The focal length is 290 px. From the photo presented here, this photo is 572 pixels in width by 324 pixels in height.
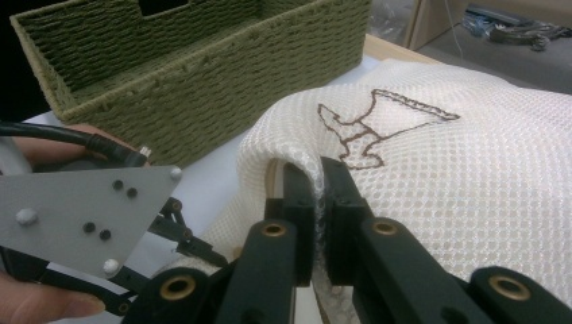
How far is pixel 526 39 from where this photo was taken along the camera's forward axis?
1.518m

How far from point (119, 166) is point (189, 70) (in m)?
0.146

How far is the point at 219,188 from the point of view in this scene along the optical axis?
1.015 feet

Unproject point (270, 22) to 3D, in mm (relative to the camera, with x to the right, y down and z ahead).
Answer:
(-16, -144, 302)

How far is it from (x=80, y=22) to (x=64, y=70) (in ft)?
0.238

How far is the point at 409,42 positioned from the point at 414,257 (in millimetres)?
1740

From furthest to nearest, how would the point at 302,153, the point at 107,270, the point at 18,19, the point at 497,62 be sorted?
the point at 497,62
the point at 18,19
the point at 107,270
the point at 302,153

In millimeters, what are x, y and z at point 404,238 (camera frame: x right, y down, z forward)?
(27, 17, 67)

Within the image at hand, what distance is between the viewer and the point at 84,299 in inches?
6.43

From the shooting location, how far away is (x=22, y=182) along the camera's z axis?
0.109 meters

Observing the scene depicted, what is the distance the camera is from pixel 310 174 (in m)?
0.093

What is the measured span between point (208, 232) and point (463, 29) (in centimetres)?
198.4

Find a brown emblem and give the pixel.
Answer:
(371, 127)

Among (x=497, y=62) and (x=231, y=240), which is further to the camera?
(x=497, y=62)

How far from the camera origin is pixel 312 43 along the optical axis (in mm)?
352

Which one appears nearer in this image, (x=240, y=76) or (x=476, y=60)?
(x=240, y=76)

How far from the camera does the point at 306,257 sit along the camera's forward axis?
80mm

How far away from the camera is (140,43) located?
456mm
